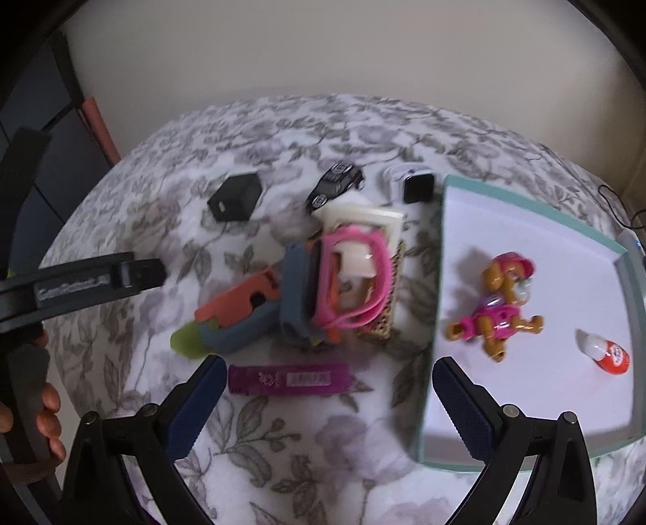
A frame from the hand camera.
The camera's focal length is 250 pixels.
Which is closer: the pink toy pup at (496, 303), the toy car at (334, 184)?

the pink toy pup

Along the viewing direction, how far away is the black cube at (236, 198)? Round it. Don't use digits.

eight inches

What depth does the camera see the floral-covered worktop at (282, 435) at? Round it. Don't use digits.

five inches

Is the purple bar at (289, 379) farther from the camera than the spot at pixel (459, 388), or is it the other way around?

the purple bar at (289, 379)

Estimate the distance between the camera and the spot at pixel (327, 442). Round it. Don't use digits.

five inches

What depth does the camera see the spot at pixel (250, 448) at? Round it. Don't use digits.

five inches

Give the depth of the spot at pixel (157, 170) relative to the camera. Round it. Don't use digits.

fourteen inches

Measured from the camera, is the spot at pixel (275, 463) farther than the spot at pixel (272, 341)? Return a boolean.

false

